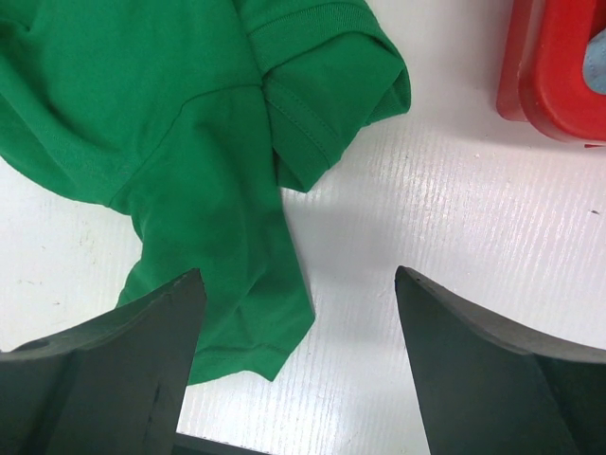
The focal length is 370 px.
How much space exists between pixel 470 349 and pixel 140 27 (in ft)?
0.564

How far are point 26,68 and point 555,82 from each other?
21.6 cm

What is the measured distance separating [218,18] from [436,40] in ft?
0.352

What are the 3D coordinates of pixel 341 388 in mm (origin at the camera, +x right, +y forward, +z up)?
(22, 218, -92)

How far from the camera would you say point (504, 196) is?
0.192m

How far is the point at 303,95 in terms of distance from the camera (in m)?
0.167

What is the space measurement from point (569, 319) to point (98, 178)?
255mm

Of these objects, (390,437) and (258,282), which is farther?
(390,437)

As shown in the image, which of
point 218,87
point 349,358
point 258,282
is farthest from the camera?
point 349,358

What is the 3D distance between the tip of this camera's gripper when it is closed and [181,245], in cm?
5.3

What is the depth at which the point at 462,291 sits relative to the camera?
202 mm

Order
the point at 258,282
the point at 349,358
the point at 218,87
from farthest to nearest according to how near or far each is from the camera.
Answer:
the point at 349,358
the point at 258,282
the point at 218,87

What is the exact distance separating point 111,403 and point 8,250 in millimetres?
205

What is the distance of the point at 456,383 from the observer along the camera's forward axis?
0.092 m

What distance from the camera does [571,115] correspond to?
0.366ft

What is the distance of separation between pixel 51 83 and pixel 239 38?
93 mm

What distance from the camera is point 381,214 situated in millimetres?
200

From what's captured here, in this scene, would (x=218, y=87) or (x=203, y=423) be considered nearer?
(x=218, y=87)

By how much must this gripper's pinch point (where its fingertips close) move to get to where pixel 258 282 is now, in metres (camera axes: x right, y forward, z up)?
(-0.021, 0.036, -0.008)

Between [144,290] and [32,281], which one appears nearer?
[144,290]

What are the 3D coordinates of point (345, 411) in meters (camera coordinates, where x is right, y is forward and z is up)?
(0.025, 0.220, -0.107)

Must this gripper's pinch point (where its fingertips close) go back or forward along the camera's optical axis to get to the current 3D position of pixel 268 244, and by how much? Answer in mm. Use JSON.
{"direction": "forward", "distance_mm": 37}

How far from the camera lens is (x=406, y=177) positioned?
0.195m

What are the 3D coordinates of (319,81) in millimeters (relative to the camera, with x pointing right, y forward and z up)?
(7, 166, 68)

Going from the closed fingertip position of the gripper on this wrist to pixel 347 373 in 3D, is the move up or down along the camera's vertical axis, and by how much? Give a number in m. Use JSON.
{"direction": "down", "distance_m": 0.065}

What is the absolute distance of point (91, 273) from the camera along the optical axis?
22.2 centimetres

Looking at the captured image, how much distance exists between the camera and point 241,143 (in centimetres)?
16.3
